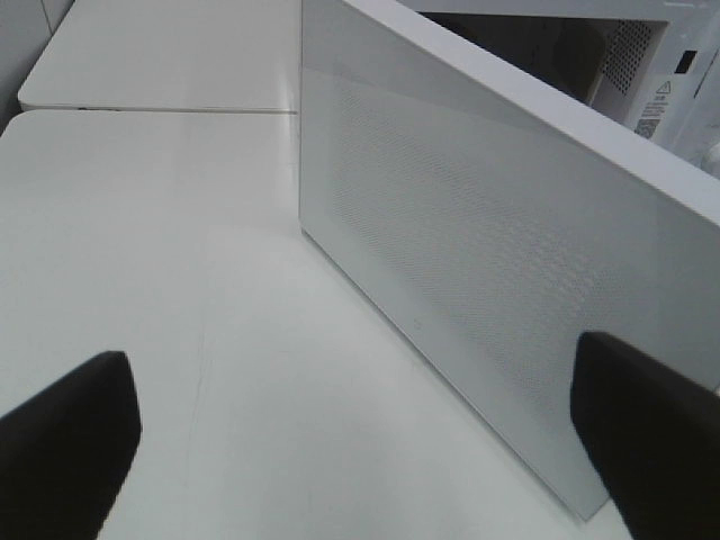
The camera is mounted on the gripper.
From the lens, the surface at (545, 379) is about fourteen inches away.
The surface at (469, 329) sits sixteen inches from the camera.
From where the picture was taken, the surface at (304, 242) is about twenty-two inches away.
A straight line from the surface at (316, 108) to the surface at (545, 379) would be ten inches long.
